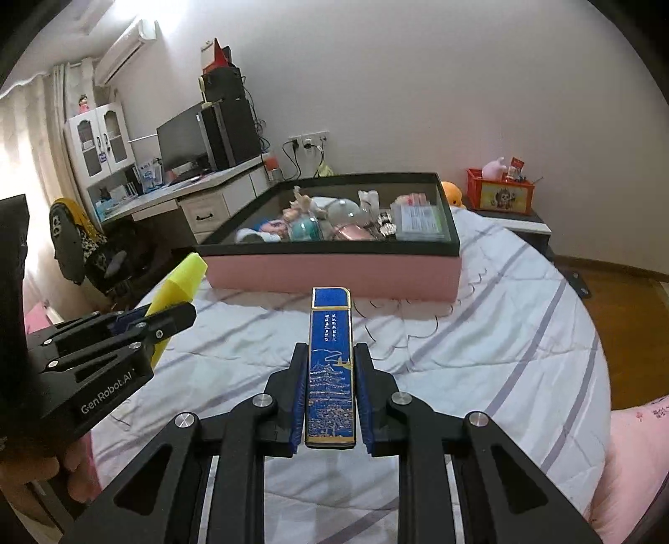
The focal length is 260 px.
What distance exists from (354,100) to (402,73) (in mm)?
291

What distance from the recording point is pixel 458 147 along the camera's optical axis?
1052 millimetres

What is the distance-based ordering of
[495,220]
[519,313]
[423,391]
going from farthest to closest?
[495,220]
[519,313]
[423,391]

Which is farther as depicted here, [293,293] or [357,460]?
[293,293]

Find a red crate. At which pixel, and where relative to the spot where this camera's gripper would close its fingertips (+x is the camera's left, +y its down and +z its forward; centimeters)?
(500, 195), offset (-79.0, -45.9, 81.7)

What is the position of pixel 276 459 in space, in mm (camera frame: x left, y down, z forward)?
(32, 104, 129)

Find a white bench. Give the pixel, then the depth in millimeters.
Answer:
[188, 191], 1033 millimeters

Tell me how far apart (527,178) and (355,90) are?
3.360 feet

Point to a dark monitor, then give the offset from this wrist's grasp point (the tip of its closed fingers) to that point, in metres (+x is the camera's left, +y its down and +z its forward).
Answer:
(182, 140), offset (0.933, -0.964, 1.124)

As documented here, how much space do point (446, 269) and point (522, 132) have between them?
53.39 inches

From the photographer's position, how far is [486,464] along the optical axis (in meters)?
0.044

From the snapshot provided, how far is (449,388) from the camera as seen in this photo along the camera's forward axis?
0.146 m

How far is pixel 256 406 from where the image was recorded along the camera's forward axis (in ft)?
0.236

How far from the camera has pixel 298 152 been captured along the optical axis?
1308mm

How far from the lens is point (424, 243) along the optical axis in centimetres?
19.0

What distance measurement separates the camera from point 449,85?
860 millimetres

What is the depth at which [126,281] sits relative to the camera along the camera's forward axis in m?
1.414

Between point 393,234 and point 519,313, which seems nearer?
point 519,313

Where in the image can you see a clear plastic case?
[418, 220]

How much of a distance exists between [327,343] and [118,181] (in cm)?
263.4

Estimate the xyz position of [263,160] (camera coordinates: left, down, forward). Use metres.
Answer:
(0.364, -0.696, 1.277)
